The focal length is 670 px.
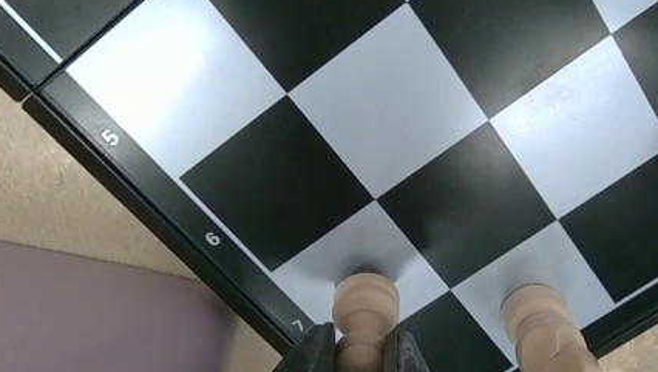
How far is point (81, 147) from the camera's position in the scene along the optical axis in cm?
15.2

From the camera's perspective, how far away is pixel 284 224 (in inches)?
6.26

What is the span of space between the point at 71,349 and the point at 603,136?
128mm

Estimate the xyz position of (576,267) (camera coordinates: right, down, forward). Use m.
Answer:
(0.063, 0.021, 0.163)

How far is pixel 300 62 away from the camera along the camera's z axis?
0.471 feet

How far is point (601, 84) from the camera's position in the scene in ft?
0.475

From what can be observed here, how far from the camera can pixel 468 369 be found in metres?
0.176

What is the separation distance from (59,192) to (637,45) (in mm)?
142

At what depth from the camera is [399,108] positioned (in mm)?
148

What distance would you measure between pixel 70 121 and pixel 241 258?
0.048m

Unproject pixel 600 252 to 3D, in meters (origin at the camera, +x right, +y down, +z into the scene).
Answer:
(0.069, 0.017, 0.162)

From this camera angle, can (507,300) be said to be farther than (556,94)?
Yes

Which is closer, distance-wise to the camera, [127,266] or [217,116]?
[217,116]

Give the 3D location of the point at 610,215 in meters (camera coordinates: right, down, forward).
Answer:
(0.069, 0.007, 0.158)

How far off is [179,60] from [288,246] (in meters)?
0.049

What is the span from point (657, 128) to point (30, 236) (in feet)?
0.517

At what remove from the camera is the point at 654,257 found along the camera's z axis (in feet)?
0.533

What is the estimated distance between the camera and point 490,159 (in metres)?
0.152

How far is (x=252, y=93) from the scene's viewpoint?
0.146 metres

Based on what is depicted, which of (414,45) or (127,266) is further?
(127,266)

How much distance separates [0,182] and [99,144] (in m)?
0.038
